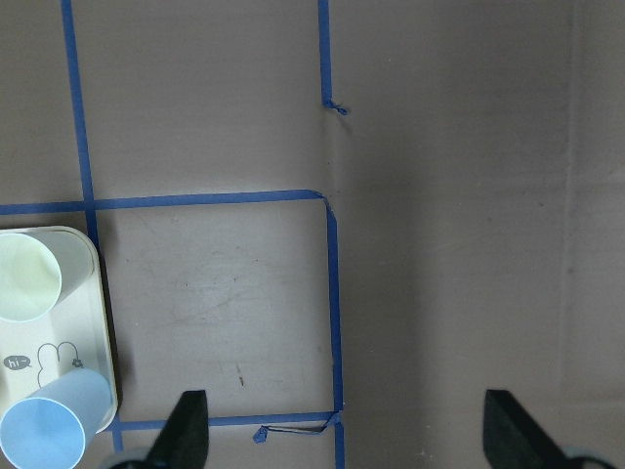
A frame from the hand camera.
1. Say whether the arm needs to shift left or right to align with the cup located at column 49, row 429.
left
2. Question for the scene: gripper goes 0.4 m ahead in its facing direction — is the cup located at column 49, row 429 still beyond it? (Y/N)
N.
3. Which way in the onboard image, up or down, gets the tool pointing at the cup located at column 49, row 429?
down
